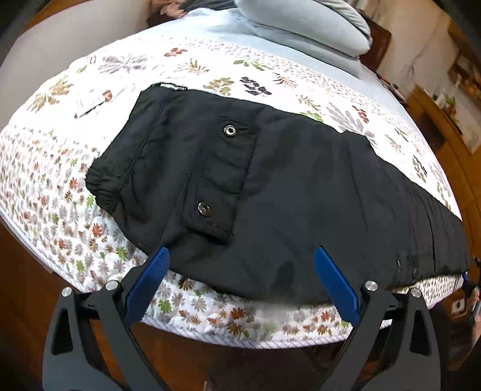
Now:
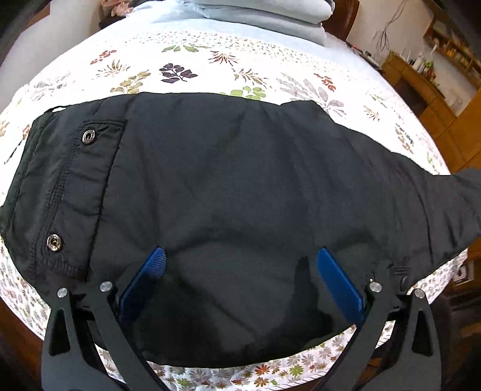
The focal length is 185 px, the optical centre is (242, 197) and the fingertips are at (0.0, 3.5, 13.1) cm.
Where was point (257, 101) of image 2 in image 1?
[335, 130]
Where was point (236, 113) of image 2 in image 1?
[327, 138]
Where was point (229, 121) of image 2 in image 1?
[324, 143]
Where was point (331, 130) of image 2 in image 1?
[373, 160]
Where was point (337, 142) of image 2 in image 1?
[377, 170]
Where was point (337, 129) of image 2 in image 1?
[377, 160]
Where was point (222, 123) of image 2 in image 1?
[320, 144]
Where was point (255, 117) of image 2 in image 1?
[337, 143]
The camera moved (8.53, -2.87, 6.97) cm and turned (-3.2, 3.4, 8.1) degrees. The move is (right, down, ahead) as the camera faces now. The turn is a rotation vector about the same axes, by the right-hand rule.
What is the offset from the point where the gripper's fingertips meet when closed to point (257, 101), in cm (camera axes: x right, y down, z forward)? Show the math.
Same point in image 1: (335, 130)
Lens distortion: too large to triangulate
Depth by eye ≈ 16.7 cm
Right of the camera ≈ 1.5 cm
Down from the camera ≈ -9.6 cm
From the fingertips = (right, down, depth) - fingertips = (1.5, -9.6, 16.7) - (0.0, 3.5, 13.1) = (1.5, -13.1, 3.6) cm
Is that point where the fingertips would close? no
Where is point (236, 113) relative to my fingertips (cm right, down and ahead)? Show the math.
Same point in image 1: (327, 138)
Lens distortion: too large to triangulate
Depth by eye ≈ 14.9 cm
Right of the camera ≈ -0.5 cm
Down from the camera ≈ -7.3 cm
From the fingertips = (right, down, depth) - fingertips = (-0.5, -7.3, 14.9) - (0.0, 3.5, 13.1) = (-0.5, -10.8, 1.8) cm
Is that point where the fingertips would close? no
